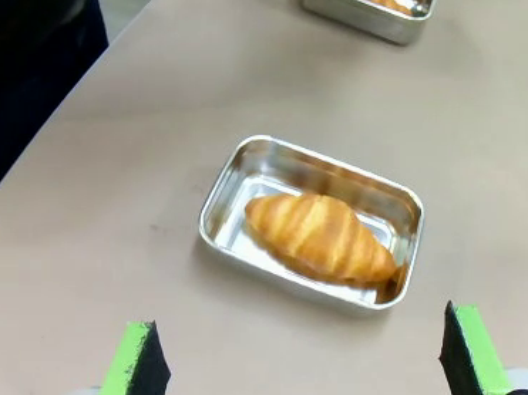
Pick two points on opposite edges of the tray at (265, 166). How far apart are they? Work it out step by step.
Physical size ≈ 12.7 cm
Edges: (290, 289), (338, 160)
Size in pixels = sqrt((338 - 290)^2 + (289 - 160)^2) = 138 px
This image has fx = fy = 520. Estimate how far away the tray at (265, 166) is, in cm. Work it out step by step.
Depth = focal length * physical size / size in pixels = 520 * 12.7 / 138 = 47.9 cm
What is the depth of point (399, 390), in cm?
42.2
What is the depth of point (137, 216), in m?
0.478
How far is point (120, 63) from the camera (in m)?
0.583
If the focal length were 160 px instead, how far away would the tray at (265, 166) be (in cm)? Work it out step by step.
Depth = focal length * physical size / size in pixels = 160 * 12.7 / 138 = 14.7 cm
